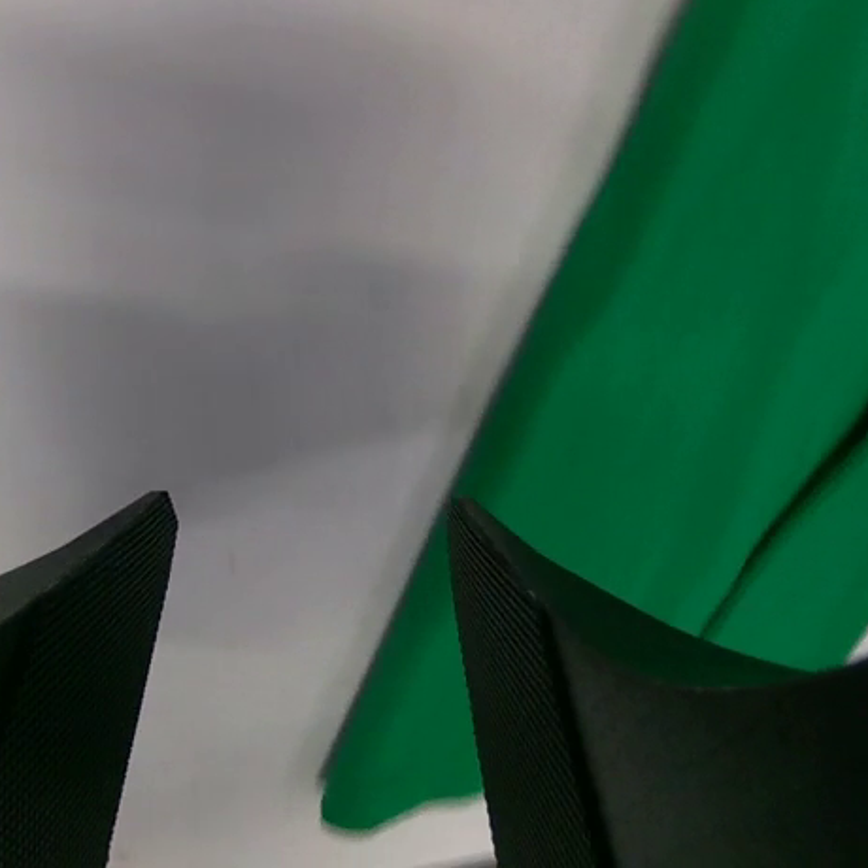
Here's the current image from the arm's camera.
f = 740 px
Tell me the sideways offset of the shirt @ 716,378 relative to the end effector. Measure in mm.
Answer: Right 114 mm
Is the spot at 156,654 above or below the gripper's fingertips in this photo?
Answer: Below
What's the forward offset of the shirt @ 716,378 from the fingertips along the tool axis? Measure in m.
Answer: 0.062 m
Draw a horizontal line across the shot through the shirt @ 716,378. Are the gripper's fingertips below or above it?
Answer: Below
